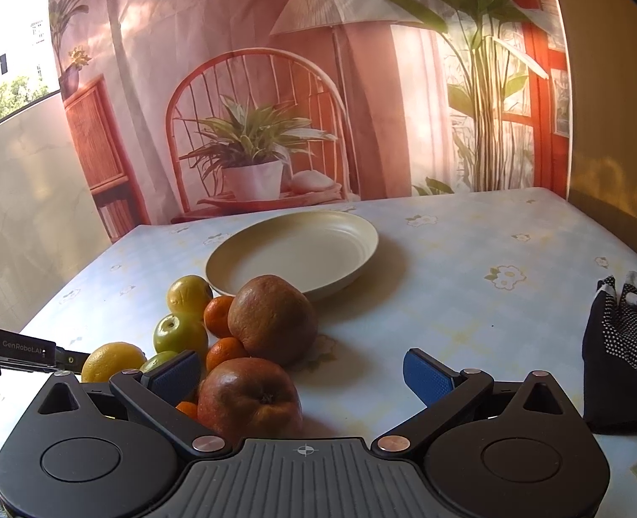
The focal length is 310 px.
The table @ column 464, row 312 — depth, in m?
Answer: I'd say 0.247 metres.
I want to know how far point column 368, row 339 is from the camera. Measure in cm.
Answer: About 24.3 centimetres from the camera.
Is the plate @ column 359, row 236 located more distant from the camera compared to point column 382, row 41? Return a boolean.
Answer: false
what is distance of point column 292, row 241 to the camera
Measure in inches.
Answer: 16.0 inches from the camera.
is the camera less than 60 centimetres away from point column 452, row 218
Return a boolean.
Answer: true
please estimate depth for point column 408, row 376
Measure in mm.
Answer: 123 millimetres or so.
